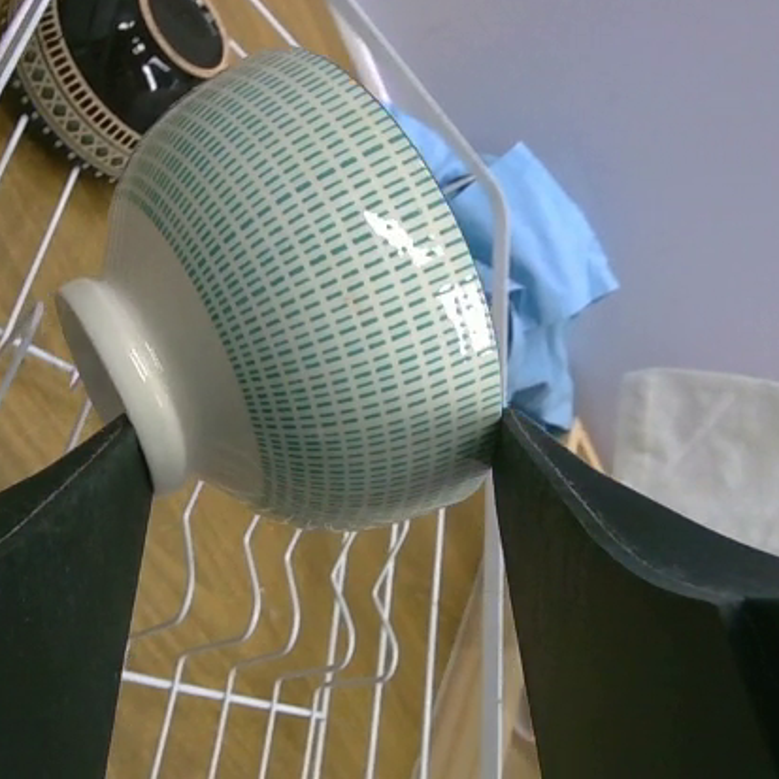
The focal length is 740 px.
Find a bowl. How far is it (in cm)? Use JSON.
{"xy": [283, 321], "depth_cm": 12.5}
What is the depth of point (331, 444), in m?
0.131
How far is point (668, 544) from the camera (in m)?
0.079
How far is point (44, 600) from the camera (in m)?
0.092
